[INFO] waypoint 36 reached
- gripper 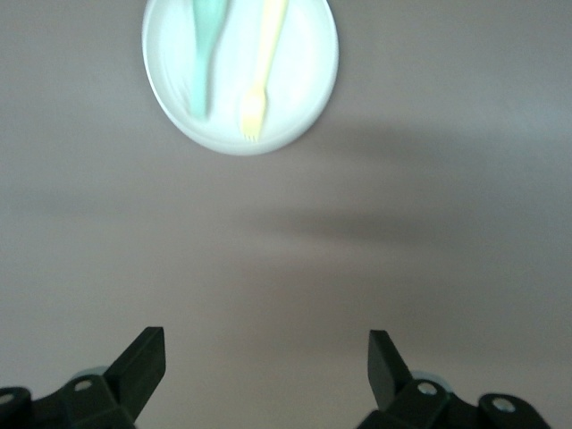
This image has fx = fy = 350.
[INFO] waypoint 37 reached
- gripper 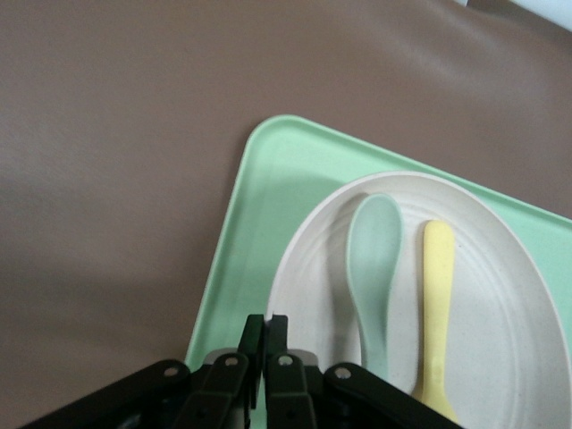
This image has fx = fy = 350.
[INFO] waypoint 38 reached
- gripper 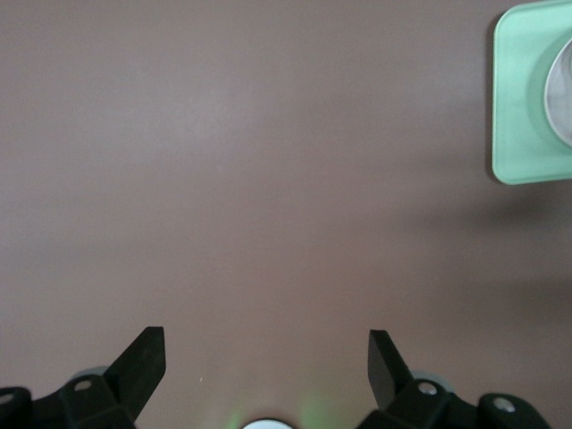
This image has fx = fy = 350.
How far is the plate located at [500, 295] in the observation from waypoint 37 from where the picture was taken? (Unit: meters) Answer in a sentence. The depth is 0.210 m.
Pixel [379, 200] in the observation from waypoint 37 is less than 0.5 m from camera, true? Yes
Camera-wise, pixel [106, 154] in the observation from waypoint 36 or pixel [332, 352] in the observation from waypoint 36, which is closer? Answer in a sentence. The nearer one is pixel [106, 154] in the observation from waypoint 36.
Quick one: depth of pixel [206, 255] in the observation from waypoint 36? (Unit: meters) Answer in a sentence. Pixel [206, 255] in the observation from waypoint 36 sits about 0.437 m away.
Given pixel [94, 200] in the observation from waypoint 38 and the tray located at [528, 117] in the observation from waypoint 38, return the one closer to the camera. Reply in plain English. Going with the tray located at [528, 117] in the observation from waypoint 38.
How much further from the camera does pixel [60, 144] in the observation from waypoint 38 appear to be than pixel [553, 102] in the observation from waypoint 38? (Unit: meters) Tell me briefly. 0.090 m more distance.
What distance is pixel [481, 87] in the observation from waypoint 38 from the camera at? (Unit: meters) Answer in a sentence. That's 0.541 m.
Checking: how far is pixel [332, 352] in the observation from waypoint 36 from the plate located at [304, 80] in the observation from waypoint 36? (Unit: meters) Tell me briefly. ~0.347 m
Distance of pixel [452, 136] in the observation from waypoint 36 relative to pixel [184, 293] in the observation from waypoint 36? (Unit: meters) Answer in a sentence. The distance is about 0.379 m.
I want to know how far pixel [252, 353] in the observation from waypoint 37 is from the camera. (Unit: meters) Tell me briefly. Somewhere near 0.129 m.
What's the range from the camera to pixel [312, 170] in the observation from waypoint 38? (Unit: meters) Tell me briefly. About 0.589 m.
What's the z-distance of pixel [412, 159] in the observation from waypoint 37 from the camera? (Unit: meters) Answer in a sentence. I'd say 0.282 m.
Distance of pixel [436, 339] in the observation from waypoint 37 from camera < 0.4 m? Yes
